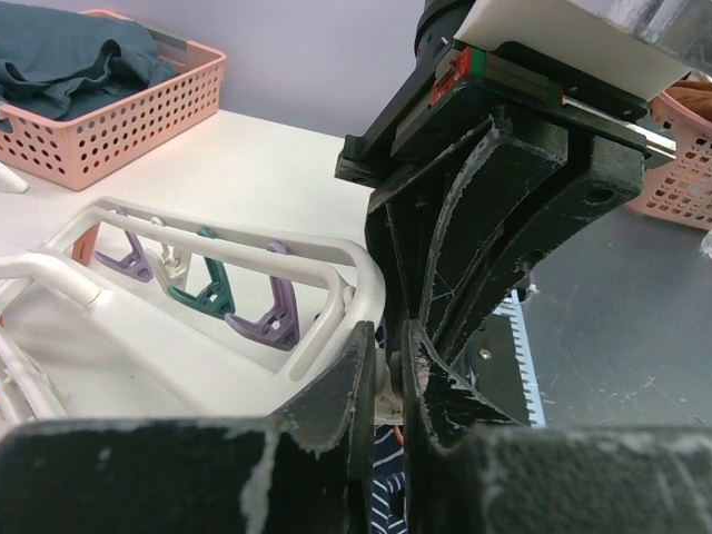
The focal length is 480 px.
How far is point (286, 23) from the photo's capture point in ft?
2.26

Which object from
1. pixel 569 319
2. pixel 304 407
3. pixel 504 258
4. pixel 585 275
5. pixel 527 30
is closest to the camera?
pixel 304 407

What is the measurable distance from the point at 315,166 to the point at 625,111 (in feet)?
1.85

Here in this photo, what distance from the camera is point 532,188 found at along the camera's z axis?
0.13 metres

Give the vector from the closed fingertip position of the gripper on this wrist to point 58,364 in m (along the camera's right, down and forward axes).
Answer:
(-0.234, 0.055, 0.231)

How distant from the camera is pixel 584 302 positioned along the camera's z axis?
0.55 m

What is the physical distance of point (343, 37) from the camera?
27.19 inches

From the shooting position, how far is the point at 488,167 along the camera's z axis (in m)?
0.12

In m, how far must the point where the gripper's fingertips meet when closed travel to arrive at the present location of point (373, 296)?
0.03

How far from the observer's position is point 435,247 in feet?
0.50

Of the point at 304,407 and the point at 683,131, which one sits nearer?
the point at 304,407

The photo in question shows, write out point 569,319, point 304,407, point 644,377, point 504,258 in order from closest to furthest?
1. point 304,407
2. point 504,258
3. point 644,377
4. point 569,319

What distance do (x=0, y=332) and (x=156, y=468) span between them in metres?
0.38

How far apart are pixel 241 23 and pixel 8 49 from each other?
0.931ft

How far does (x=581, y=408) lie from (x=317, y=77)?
1.904 feet

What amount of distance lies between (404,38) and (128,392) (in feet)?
1.88

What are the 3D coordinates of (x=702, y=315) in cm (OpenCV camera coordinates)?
(44.2, 6.2, 57.4)

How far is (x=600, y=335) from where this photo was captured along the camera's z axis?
51.4 cm

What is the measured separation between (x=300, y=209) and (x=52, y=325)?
28.2 cm

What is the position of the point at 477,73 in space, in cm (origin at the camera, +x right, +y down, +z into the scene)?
(2.9, -4.6, 11.3)

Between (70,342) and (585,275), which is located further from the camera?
(585,275)

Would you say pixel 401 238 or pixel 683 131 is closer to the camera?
pixel 401 238

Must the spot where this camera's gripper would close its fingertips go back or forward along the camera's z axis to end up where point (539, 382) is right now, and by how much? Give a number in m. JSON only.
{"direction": "forward", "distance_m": 0.299}

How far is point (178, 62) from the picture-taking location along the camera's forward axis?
2.313ft

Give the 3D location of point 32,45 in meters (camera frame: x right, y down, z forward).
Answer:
(-0.355, -0.245, 0.559)

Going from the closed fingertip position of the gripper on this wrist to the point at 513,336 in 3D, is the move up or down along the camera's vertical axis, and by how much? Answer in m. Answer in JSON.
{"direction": "down", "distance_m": 0.053}

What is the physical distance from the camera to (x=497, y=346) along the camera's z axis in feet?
1.55
